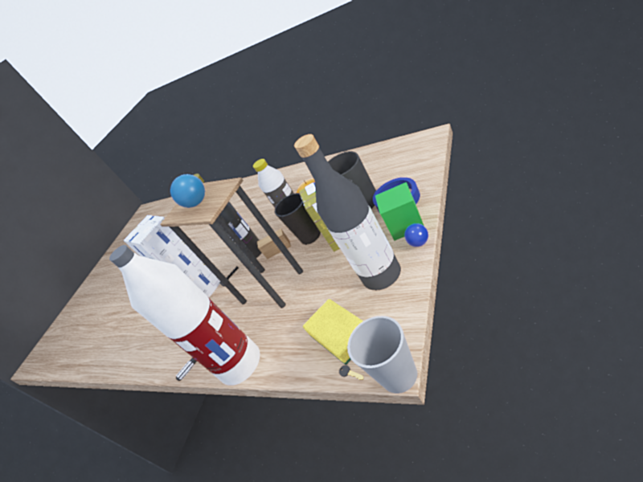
The box at <170, 251> is it farther from camera than the cup at <379, 348>? -> yes
Estimate how far from the lens the bottle at <186, 316> is. Report lengths in mm. Leave out the unit. -> 673
How far does the cup at <379, 348> sit from the spot at <385, 171> (mm)? Leave out the unit. -> 498
Give me the depth of the block at <269, 246>. Report lengths in mm. Leave out the unit. -> 978
